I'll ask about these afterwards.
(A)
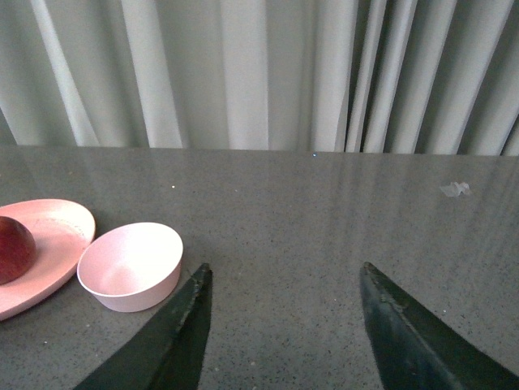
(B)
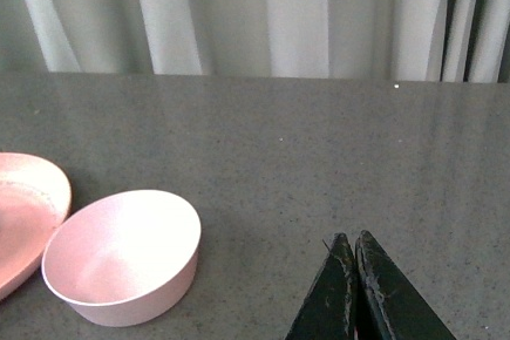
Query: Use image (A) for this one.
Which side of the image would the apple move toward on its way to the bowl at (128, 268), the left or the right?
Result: right
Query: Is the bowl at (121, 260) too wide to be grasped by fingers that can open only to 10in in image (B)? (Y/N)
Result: N
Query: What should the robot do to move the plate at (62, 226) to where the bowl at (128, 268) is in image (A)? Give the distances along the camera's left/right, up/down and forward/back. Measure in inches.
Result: 5.2 to the right / 1.8 down / 2.9 back
